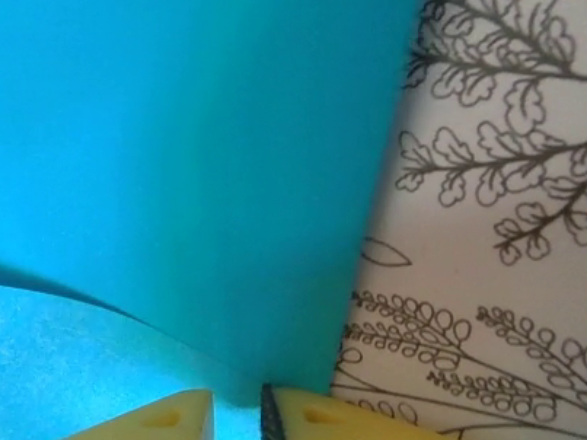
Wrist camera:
**Of point 337,40 and point 41,139, which sits deeper in the scene?**
point 41,139

**Tell me the distance from the camera to point 485,382. Report lengths in centimeters.**
7.3

**Checking: how far is point 255,408 from my camera right now? Report lengths in centimeters.**
9.7

**Of point 562,252 and point 216,436, which sits deeper in the scene?**
point 216,436

